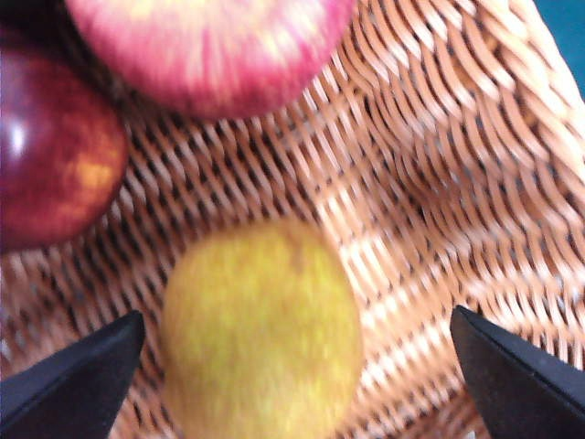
how far to the dark maroon fruit at 50,155 from the fingertips
In cm, please. A rough figure will do. Digits only. -> 8
lateral offset of the yellowish fruit at 262,330 from the gripper fingers (cm)? A rough figure will do. Digits only. Use signs: + is right. -> -1
Is the red apple at 211,47 positioned to the left or right of the gripper in this frame? -> left
